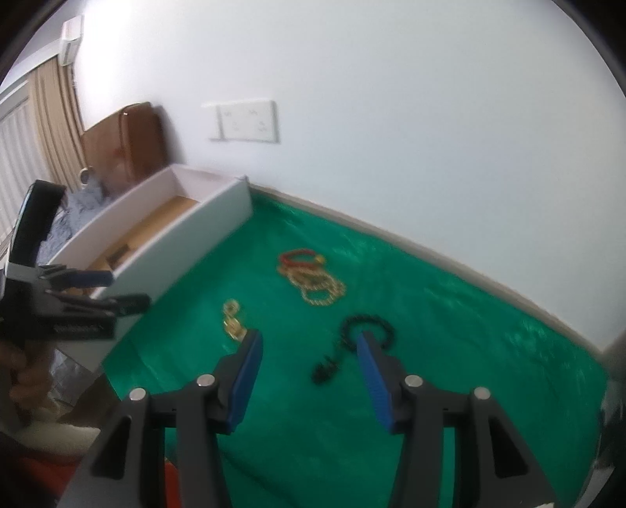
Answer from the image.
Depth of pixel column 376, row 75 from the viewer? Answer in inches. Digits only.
10.0

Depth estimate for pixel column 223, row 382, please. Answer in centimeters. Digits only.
7.7

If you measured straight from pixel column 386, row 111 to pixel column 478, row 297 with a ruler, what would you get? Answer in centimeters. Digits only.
33.7

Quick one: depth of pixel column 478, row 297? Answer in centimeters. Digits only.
33.8

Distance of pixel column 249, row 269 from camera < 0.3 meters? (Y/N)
N

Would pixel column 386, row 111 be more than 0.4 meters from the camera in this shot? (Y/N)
N

